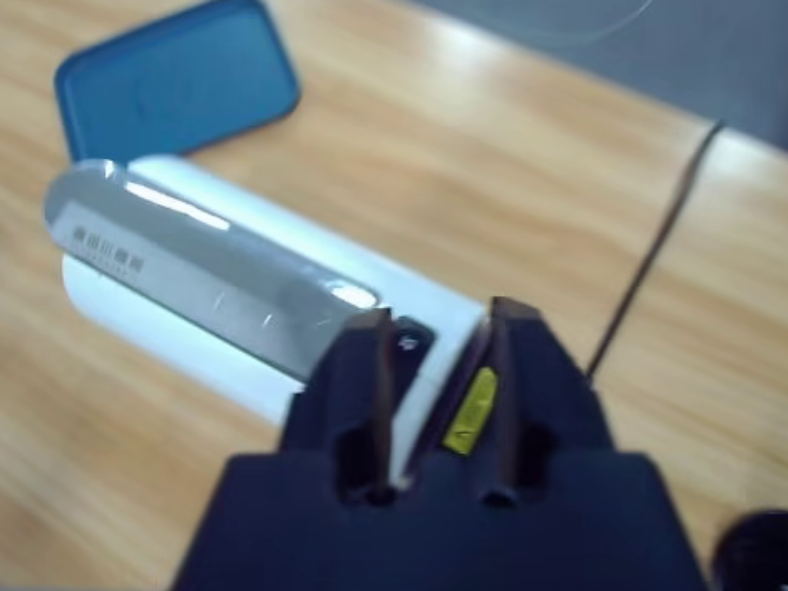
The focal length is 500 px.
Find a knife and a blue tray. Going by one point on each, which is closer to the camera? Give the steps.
Knife: at (209, 288), depth ≈ 22.2 cm
Blue tray: at (176, 79), depth ≈ 51.8 cm
Depths: 22.2 < 51.8
Closer: knife
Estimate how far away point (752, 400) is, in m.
0.41
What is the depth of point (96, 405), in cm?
43.9
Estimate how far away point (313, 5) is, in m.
0.54
